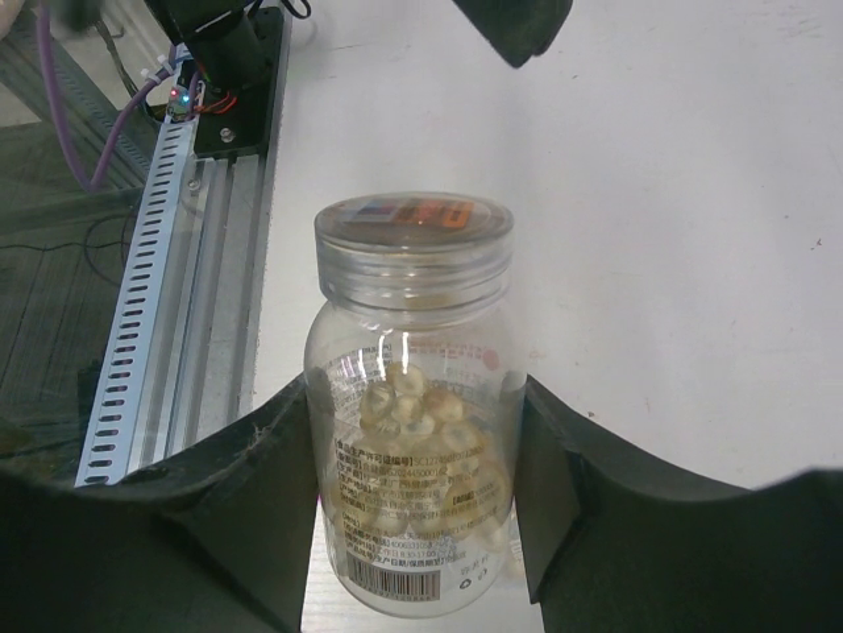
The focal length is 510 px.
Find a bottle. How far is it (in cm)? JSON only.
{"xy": [414, 359], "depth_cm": 9.7}
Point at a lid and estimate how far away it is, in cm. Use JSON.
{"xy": [393, 251], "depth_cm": 8.9}
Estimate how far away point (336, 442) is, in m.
0.107
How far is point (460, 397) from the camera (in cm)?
10.0
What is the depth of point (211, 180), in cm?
46.5
